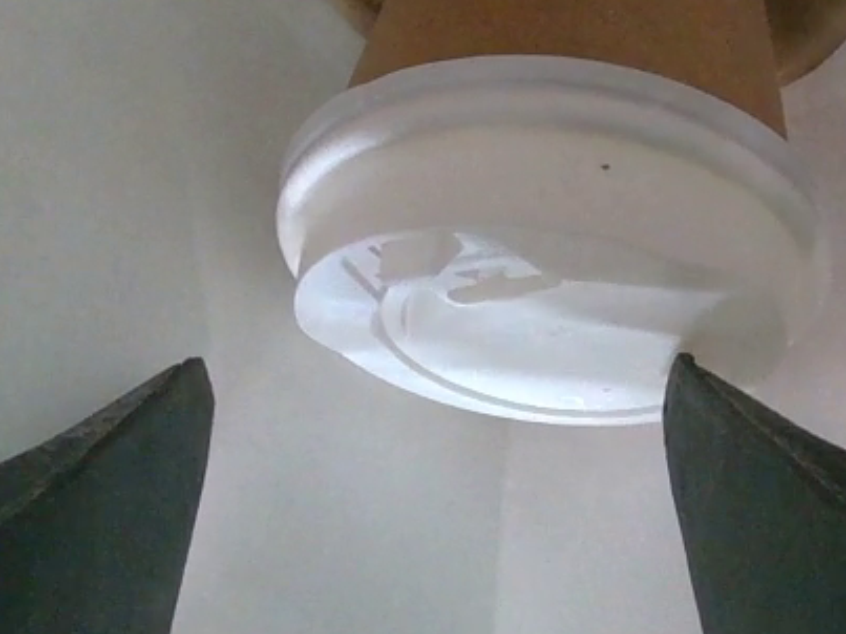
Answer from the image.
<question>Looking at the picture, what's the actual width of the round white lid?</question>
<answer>Approx. 8.3 cm.</answer>
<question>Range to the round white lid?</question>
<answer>Approx. 12.3 cm.</answer>
